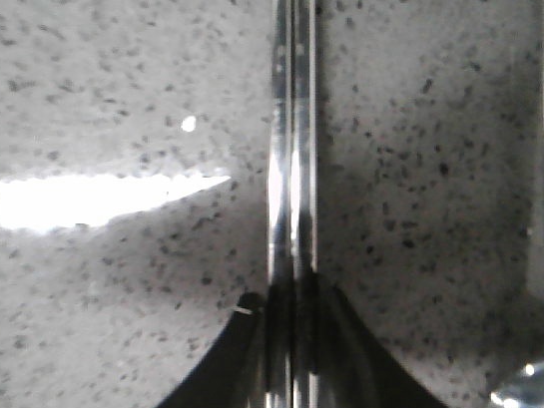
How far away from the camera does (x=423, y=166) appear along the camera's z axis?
119 millimetres

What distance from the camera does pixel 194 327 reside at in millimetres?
133

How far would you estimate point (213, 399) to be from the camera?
7.3 cm

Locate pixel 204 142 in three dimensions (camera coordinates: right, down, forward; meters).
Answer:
(-0.016, -0.015, 0.119)

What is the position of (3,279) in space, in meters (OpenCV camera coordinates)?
(-0.069, 0.020, 0.131)

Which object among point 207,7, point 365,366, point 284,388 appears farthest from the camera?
point 284,388

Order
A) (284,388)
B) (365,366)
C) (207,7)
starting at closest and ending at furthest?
1. (365,366)
2. (207,7)
3. (284,388)

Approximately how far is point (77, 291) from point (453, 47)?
0.11 meters

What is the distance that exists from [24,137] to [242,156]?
0.05 meters

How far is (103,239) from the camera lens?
12.7cm

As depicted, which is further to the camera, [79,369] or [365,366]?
[79,369]

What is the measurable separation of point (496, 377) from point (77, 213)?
119 millimetres

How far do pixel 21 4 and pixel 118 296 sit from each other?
7.3 cm

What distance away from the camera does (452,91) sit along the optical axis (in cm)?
11.4

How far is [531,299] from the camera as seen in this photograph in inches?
5.00

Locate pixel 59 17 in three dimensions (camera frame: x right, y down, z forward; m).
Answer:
(-0.048, -0.042, 0.112)

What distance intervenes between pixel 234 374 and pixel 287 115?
0.06 metres

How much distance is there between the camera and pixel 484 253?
0.408 feet

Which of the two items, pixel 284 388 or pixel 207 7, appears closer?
pixel 207 7

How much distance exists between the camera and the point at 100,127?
11.9cm

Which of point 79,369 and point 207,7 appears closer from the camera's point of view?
point 207,7

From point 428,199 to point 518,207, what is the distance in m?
0.02

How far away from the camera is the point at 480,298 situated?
12.8cm
